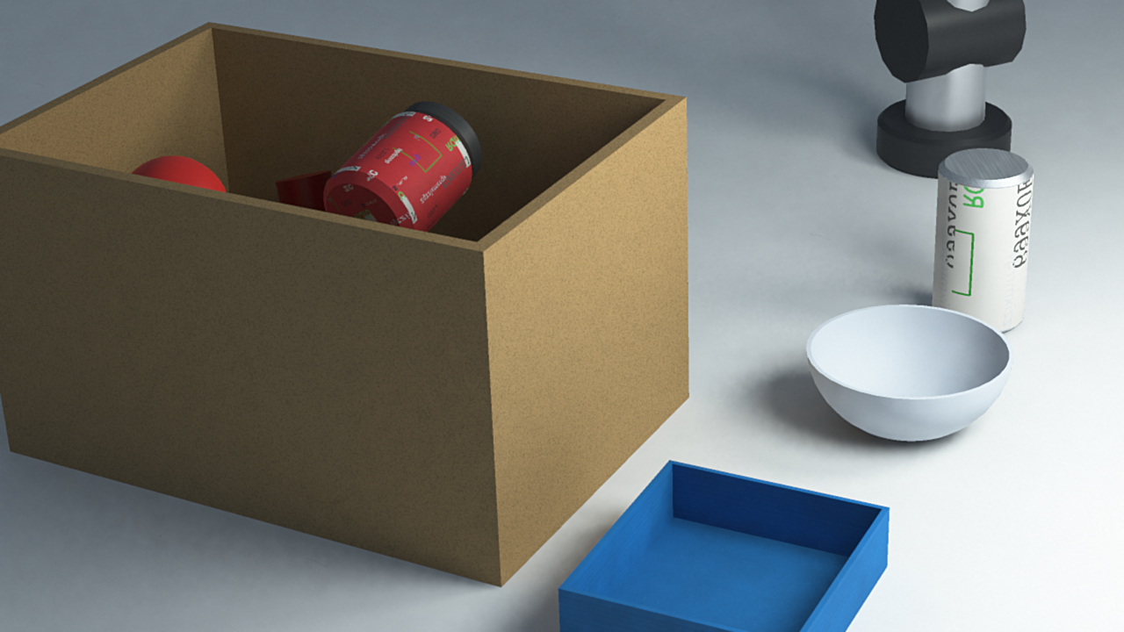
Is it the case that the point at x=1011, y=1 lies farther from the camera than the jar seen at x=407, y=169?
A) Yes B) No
A) Yes
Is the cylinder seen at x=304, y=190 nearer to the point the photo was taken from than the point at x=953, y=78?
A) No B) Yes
B) Yes
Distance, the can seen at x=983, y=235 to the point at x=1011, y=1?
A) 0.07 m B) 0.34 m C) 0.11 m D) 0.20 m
B) 0.34 m
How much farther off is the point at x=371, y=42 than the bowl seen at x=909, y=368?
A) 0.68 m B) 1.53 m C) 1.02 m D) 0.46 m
A) 0.68 m
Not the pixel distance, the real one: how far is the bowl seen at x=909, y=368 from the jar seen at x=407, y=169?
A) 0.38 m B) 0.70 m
A) 0.38 m
